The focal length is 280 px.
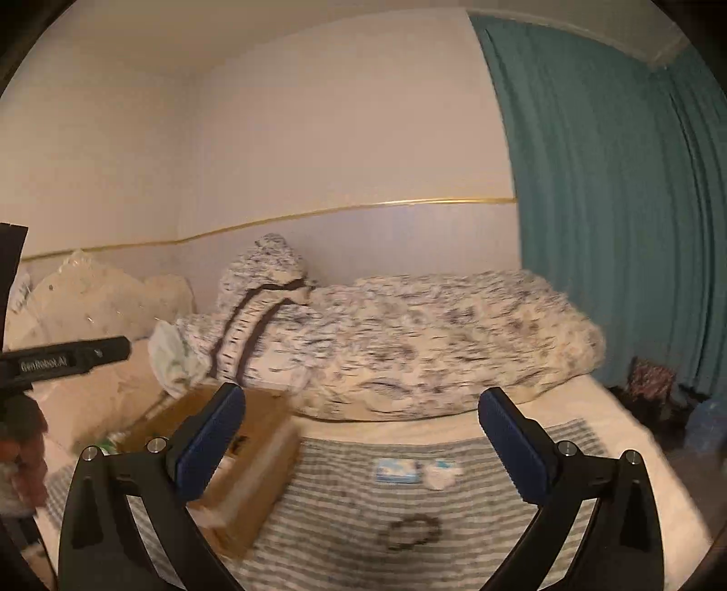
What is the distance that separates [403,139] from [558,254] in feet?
3.088

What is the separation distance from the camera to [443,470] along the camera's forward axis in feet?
1.209

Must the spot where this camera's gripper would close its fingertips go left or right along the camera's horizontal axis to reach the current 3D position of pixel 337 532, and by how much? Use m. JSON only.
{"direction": "left", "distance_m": 0.038}

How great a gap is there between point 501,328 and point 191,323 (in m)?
0.891

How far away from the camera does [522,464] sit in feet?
0.230

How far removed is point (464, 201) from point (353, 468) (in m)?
1.154

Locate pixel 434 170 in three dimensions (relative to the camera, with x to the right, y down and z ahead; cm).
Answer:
(33.0, -62.7, 116.8)

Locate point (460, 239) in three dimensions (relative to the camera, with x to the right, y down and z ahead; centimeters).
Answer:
(44.6, -30.1, 120.2)

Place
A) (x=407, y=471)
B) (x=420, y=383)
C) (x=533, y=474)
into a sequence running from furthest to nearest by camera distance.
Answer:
(x=420, y=383)
(x=407, y=471)
(x=533, y=474)

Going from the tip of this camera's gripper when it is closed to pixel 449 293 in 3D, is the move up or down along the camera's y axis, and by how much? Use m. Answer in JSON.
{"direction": "up", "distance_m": 0.075}

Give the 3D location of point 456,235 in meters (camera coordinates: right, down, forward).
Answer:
(0.425, -0.320, 1.204)

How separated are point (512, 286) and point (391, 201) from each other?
0.710 metres

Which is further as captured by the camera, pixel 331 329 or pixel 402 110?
pixel 402 110

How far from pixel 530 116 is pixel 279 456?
1667 mm

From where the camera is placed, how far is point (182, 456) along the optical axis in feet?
0.200

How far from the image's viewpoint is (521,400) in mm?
555

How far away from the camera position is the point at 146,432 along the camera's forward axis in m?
0.338

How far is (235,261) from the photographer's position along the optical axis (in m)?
1.022

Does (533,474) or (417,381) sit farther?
(417,381)

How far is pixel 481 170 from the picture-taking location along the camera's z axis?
1.112m

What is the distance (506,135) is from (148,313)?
7.009 ft

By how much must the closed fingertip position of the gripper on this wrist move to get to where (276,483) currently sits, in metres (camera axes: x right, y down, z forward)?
(-0.135, 0.237, 0.229)

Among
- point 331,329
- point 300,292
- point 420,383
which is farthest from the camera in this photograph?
point 300,292

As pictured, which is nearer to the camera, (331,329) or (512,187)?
(331,329)

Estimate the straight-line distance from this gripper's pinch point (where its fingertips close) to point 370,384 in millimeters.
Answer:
478

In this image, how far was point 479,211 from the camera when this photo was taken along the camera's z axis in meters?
1.155

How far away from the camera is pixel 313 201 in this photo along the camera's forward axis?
134.4 cm
